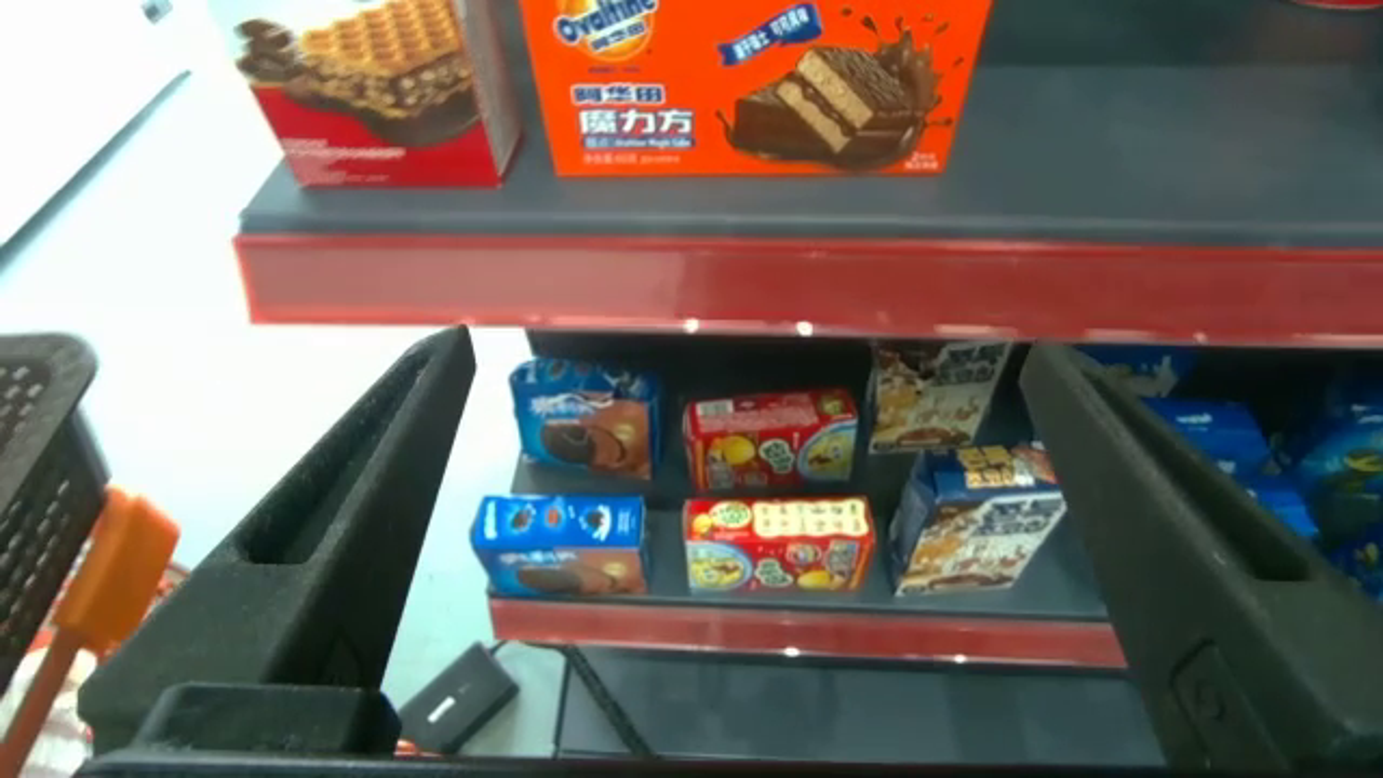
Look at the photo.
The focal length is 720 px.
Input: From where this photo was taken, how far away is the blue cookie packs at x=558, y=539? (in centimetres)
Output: The camera is 55.3 centimetres from the blue cookie packs at x=558, y=539.
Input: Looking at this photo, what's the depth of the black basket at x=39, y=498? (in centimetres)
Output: Roughly 31.3 centimetres.
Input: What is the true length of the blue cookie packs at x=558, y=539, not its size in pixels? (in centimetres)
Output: 13.2 centimetres.
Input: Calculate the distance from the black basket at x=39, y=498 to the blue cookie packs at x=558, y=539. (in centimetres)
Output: 30.9 centimetres
